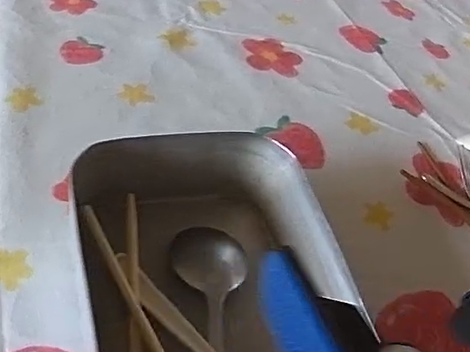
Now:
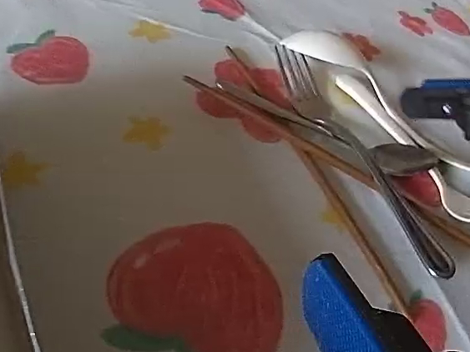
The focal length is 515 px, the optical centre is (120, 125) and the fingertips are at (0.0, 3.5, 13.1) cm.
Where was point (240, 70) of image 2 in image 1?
[429, 163]
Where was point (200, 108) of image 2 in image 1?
[409, 196]
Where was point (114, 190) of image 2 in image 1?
[365, 264]
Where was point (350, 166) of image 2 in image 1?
out of view
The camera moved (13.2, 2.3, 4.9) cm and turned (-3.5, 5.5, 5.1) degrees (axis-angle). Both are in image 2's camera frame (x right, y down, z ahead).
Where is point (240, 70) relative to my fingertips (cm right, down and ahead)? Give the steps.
In image 1: (429, 163)
Lens distortion: too large to triangulate
Estimated depth ~ 32.6 cm
Right of the camera ~ 7.7 cm
Down from the camera ~ -3.6 cm
Offset = (right, down, depth) - fingertips = (7.7, -3.6, 32.6) - (0.0, 3.5, 13.1) = (7.7, -7.1, 19.5) cm
Between the fingers? no
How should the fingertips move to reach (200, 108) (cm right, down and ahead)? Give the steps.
In image 1: (409, 196)
Lens distortion: too large to triangulate
Estimated depth ~ 29.7 cm
Right of the camera = (x - centre x) * depth / focal length = (200 - 120) * 29.7 / 515 = 4.6 cm
Down from the camera = (y - centre y) * depth / focal length = (108 - 125) * 29.7 / 515 = -1.0 cm
Offset = (right, down, depth) - fingertips = (4.6, -1.0, 29.7) - (0.0, 3.5, 13.1) = (4.6, -4.5, 16.6) cm
Between the fingers? no
